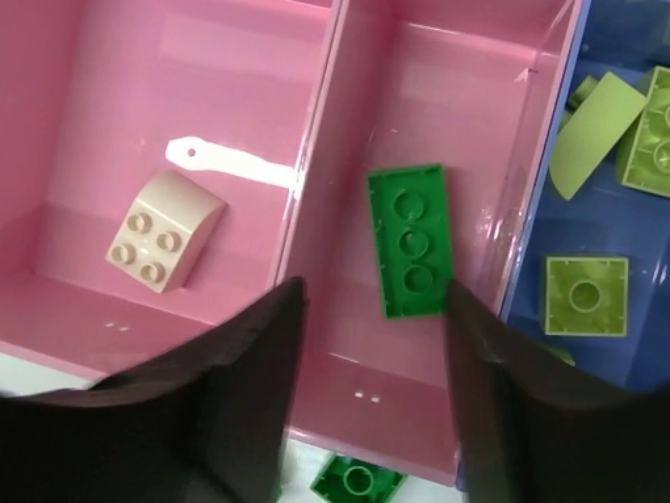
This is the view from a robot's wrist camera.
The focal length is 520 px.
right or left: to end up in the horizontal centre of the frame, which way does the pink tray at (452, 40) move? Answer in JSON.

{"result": "left"}

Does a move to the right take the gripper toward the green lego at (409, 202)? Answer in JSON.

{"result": true}

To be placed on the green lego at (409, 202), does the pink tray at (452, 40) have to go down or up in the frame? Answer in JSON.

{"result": "down"}

